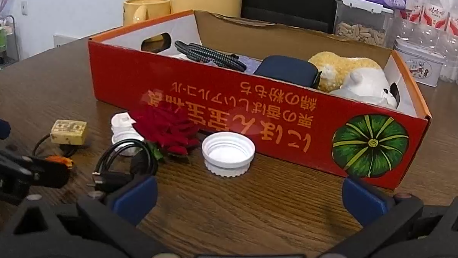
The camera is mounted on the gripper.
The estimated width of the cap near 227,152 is 3.9 cm.
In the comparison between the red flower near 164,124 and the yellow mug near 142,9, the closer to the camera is the red flower.
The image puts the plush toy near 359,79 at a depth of 27.0 cm.
